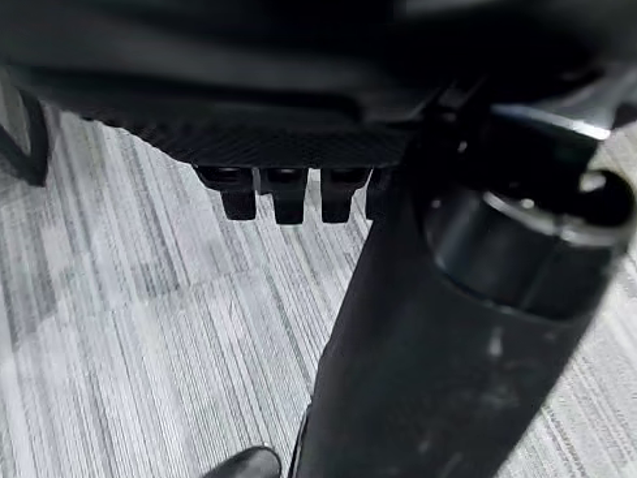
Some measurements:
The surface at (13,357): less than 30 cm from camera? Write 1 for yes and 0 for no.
0
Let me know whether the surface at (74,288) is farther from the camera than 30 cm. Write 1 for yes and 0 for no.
1
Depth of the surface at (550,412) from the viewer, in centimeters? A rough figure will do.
61 cm
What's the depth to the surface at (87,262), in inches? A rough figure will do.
25 in
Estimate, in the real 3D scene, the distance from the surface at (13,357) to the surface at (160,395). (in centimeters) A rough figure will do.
22 cm
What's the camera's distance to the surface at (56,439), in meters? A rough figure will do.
0.53 m
